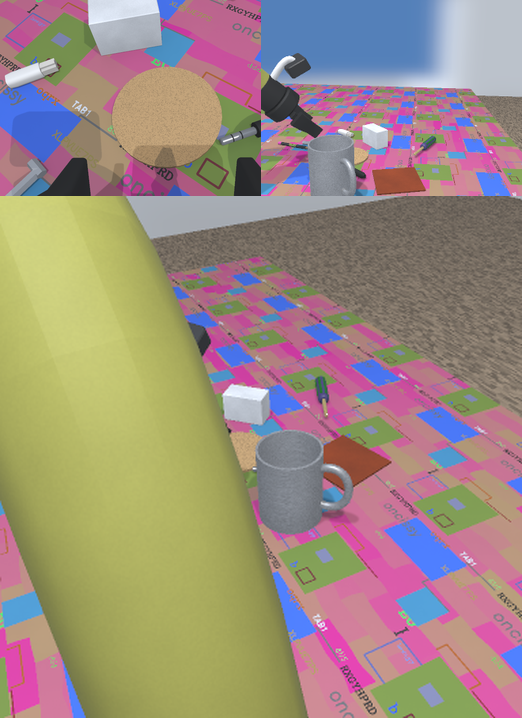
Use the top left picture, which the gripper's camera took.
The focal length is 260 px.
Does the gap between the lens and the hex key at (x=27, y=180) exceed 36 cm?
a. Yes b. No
b
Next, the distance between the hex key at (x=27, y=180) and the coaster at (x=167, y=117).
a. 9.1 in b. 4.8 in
b
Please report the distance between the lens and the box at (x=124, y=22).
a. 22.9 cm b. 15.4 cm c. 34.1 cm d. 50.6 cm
a
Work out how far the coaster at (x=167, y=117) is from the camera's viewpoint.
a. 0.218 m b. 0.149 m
a
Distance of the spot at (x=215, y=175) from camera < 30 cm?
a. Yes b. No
a
